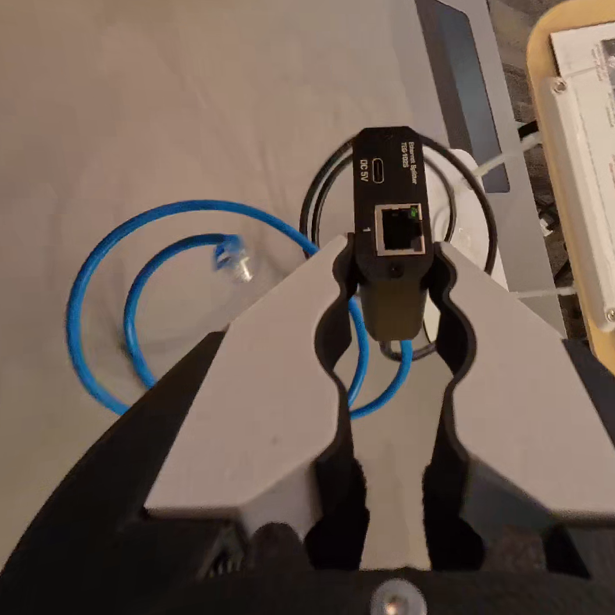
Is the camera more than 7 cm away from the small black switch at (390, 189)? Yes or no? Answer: Yes.
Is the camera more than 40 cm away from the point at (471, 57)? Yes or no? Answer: Yes.
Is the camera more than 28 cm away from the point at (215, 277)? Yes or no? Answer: Yes.
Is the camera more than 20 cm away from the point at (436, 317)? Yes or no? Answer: Yes.
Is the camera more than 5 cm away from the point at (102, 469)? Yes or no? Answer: Yes.
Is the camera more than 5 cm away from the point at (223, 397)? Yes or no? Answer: Yes.
